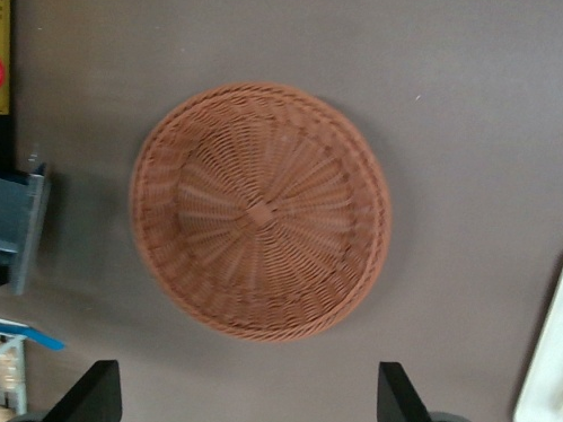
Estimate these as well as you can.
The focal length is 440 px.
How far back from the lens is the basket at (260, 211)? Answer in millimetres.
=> 519 millimetres
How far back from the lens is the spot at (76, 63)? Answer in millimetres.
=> 533 millimetres
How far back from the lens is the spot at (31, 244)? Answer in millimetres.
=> 505 millimetres
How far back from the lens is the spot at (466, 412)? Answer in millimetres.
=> 541 millimetres
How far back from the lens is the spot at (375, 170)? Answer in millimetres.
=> 437 millimetres
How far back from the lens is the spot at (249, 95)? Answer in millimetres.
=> 448 millimetres
